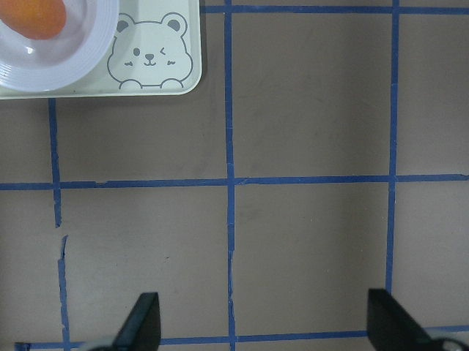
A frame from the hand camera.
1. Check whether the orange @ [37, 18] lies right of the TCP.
No.
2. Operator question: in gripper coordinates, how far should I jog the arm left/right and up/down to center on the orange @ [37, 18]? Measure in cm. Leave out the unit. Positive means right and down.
-24.7, -21.5
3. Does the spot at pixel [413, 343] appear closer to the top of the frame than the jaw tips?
No.
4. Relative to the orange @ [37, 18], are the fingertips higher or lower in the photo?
Lower.
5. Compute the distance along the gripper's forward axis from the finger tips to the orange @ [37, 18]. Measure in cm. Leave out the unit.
26.4
